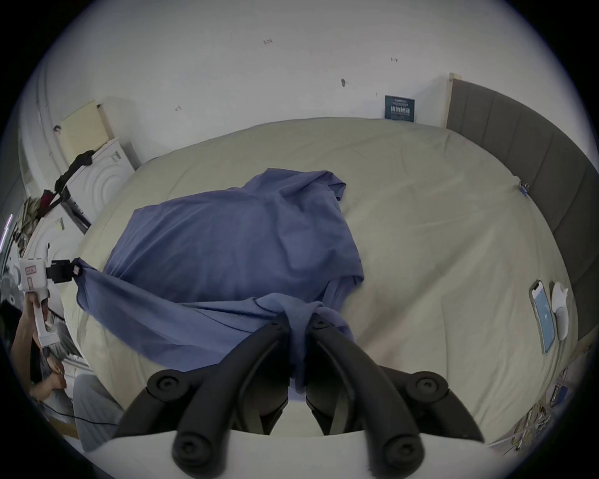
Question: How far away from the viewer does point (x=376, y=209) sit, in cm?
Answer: 27.6cm

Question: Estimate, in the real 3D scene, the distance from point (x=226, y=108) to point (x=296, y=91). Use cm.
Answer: 40.3cm

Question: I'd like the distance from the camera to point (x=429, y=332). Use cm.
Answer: 15.1cm

